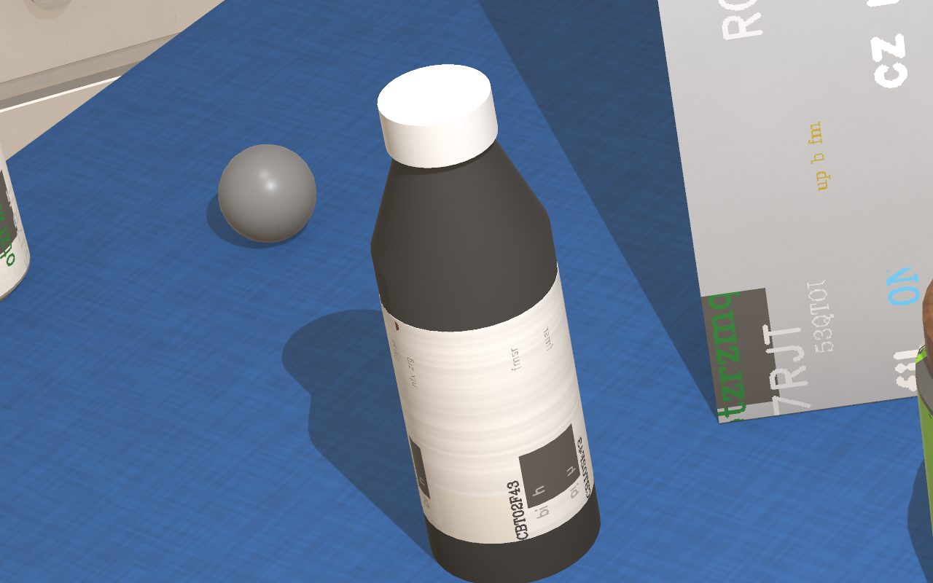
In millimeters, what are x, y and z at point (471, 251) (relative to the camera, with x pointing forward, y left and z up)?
(993, -1, 11)

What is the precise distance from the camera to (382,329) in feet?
3.820

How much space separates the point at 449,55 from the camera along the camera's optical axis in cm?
129.5

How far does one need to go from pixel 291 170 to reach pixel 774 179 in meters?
0.204

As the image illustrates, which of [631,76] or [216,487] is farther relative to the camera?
[631,76]

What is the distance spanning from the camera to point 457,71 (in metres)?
0.998

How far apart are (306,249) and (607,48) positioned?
0.141m

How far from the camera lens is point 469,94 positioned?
0.987m

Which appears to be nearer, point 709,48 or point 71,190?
point 709,48

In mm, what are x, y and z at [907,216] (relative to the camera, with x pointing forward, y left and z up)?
(1058, -123, 21)

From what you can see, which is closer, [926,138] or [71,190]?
[926,138]

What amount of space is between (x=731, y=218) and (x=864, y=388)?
71mm

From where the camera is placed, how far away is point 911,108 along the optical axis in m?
1.039

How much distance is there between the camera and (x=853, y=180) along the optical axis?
3.449 feet

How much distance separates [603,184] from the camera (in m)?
1.213

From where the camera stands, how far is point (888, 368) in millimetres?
1087

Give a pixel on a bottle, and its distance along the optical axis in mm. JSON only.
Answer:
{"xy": [479, 338], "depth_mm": 1004}

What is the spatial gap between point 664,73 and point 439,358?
279 millimetres
